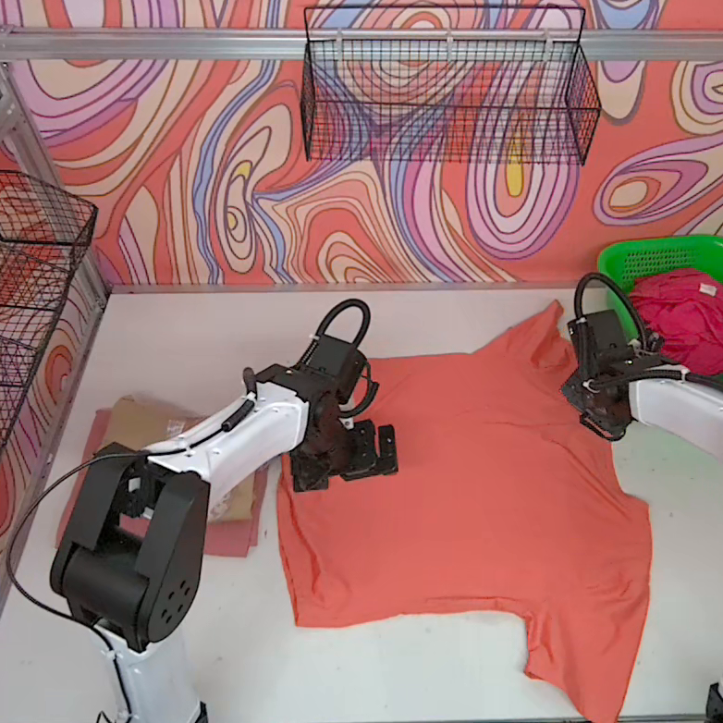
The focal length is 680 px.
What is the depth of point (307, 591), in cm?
87.8
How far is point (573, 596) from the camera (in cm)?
87.6
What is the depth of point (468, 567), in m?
0.90
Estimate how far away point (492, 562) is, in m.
0.92
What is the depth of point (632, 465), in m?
1.01
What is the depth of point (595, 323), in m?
0.82
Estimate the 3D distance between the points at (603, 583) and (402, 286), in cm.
64.4
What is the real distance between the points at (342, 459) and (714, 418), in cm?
41.4
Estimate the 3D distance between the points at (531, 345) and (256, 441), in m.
0.64
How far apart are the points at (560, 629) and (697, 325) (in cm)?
54.1
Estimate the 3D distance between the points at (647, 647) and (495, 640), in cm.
18.7
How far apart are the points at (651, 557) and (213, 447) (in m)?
0.64
